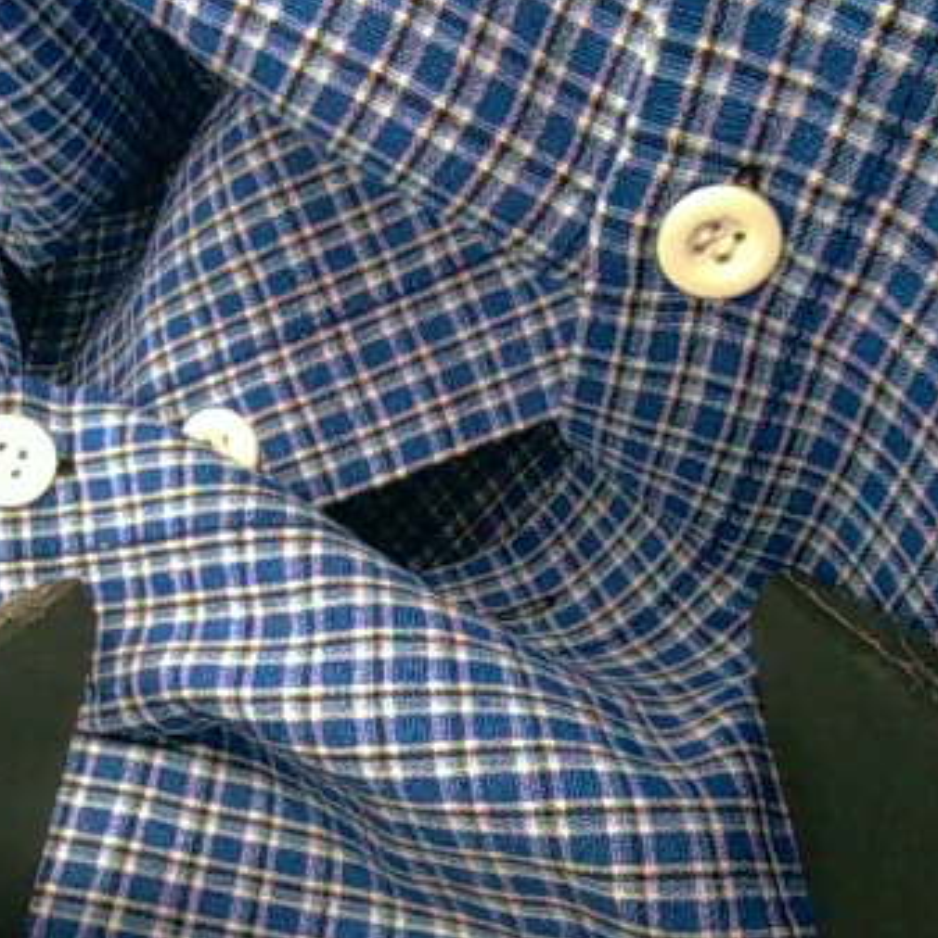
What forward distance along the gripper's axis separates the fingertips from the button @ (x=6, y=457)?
0.8 in
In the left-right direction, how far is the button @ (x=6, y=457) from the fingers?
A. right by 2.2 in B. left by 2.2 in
B
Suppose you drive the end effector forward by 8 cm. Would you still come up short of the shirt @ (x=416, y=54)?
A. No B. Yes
A
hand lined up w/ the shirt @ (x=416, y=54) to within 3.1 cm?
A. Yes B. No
B
